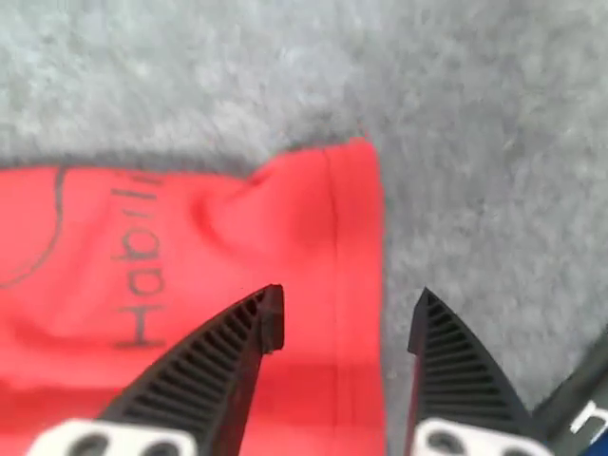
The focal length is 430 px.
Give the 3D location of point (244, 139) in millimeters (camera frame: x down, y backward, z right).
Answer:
(-32, -155, -25)

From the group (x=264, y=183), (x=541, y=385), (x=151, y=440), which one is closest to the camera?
(x=151, y=440)

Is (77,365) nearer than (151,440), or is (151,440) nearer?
(151,440)

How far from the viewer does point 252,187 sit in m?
0.15

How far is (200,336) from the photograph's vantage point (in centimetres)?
10.2

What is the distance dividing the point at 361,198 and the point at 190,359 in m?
0.08

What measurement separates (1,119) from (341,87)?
0.12 m

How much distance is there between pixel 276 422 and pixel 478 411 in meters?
0.10

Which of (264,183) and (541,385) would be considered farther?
(541,385)

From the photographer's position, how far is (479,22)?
0.15 metres

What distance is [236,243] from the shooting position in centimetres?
15.0

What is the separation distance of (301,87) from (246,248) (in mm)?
60

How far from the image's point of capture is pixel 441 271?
16.6cm

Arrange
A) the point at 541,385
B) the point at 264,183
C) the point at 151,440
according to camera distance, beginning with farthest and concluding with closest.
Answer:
the point at 541,385
the point at 264,183
the point at 151,440

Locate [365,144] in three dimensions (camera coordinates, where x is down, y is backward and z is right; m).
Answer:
(-0.030, -0.152, 0.018)

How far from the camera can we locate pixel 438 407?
83 millimetres

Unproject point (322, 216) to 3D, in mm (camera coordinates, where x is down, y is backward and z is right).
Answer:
(-4, -152, 3)

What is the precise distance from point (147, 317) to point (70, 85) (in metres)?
0.09

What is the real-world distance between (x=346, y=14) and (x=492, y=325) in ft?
0.42

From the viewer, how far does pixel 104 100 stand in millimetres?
151

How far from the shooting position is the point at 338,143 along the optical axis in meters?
0.16

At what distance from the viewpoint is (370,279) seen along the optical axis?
0.528 ft
